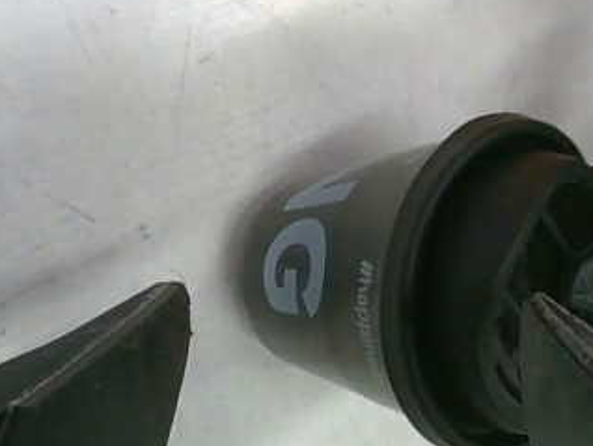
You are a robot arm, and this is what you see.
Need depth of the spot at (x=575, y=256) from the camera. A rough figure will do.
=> It's roughly 18 centimeters from the lens.
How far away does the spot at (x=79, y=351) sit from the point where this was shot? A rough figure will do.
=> I'd say 11 centimeters.
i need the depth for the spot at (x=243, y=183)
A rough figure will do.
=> I'd say 25 centimeters.
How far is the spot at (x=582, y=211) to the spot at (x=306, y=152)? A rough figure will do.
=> Roughly 11 centimeters.
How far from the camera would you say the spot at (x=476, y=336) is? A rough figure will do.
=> It's roughly 16 centimeters from the lens.
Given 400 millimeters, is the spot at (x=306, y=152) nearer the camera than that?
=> Yes
